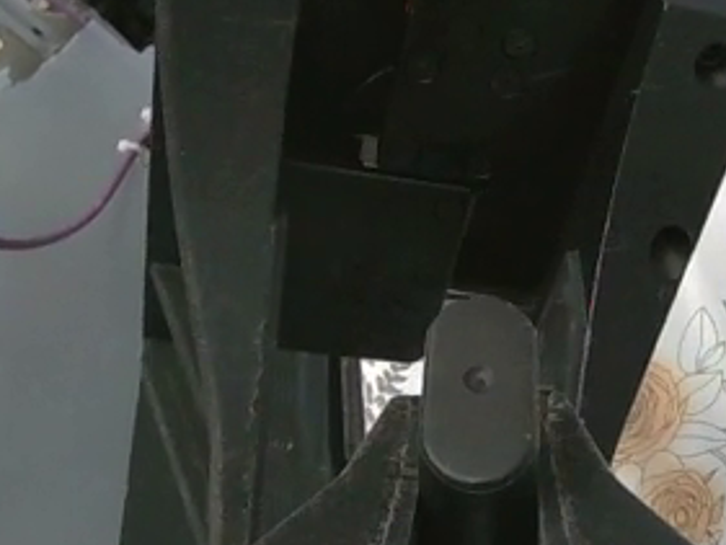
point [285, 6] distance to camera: 0.155 meters.
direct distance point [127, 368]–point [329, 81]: 0.404 meters.
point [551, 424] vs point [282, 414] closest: Point [551, 424].
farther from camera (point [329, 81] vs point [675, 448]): Point [675, 448].
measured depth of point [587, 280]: 0.172 meters.
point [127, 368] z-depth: 0.553 meters.
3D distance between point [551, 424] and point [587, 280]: 0.051 meters.
